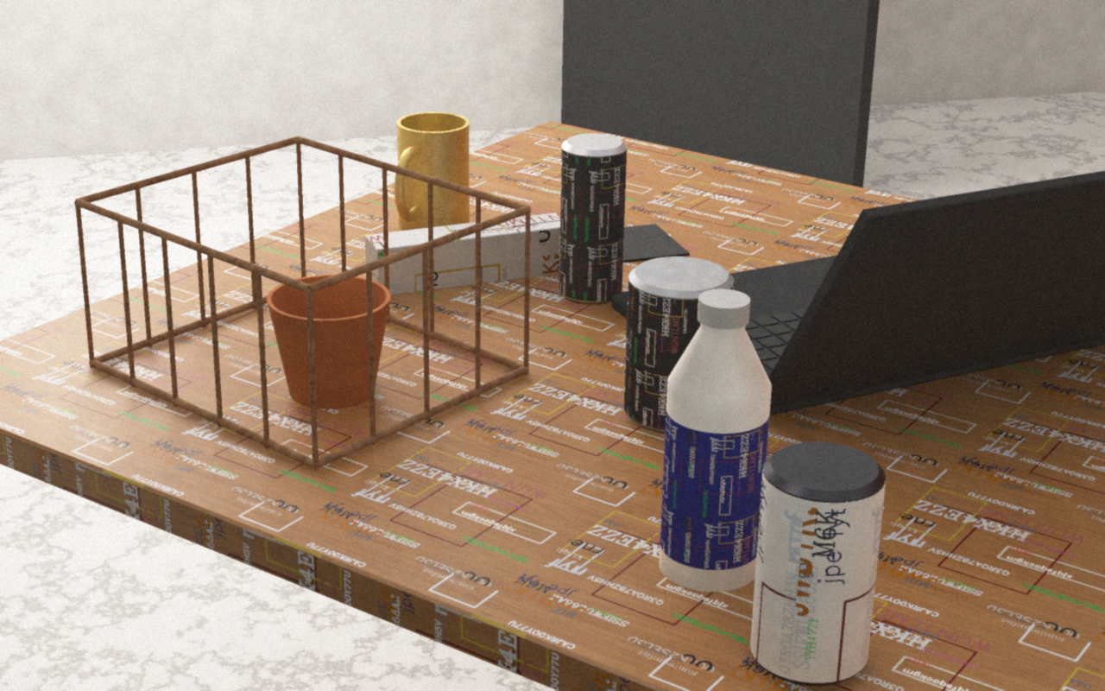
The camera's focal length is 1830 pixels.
the can seen at 592,218 depth value: 1.48 meters
the can seen at 592,218 end-to-end length: 0.14 meters
the can seen at 592,218 span across: 0.05 meters
